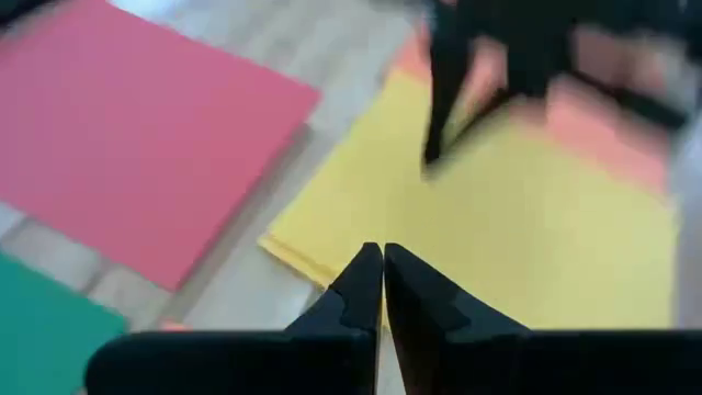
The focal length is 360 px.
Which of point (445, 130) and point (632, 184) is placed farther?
point (632, 184)

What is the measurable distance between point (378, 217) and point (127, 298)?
193 millimetres

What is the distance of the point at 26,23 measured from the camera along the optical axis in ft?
1.214

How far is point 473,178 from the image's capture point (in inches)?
13.03

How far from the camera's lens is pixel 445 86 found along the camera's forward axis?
19.6 cm

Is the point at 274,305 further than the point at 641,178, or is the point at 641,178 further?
the point at 641,178

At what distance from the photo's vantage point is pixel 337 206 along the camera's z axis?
300mm

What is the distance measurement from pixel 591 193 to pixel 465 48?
24.4 centimetres

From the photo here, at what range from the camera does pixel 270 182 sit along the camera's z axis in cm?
30.5

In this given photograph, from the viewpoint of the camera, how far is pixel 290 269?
0.876 feet

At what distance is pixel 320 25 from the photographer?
423 mm

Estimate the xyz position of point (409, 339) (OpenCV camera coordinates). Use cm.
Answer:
(1.2, 3.0, 7.8)

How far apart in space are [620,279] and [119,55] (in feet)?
1.690

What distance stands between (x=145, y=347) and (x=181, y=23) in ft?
1.498

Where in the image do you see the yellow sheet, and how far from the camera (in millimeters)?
(516, 219), 314 millimeters

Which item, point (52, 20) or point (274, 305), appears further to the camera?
point (52, 20)

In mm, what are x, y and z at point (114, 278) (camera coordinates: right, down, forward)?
(-169, 54, 248)

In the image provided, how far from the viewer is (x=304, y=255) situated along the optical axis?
0.899ft
